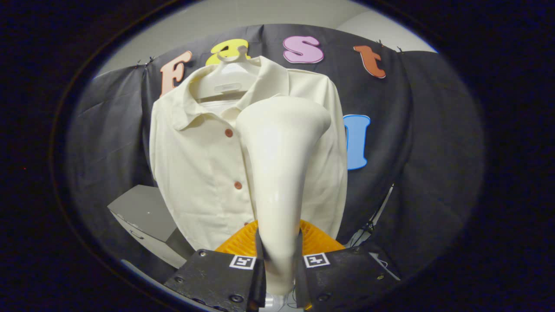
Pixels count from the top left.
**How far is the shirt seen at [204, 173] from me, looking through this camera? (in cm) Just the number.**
22.8

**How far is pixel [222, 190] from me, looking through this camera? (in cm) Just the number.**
23.5

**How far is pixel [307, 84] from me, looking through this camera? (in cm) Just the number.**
20.8

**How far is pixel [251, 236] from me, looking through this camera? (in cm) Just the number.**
10.0

